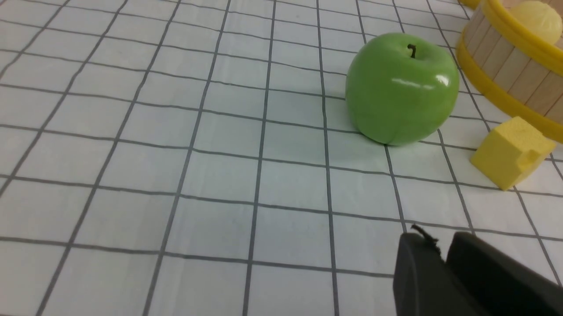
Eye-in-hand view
the green apple measured width (millimetres): 77
viewer distance to the green apple (millimetres): 262
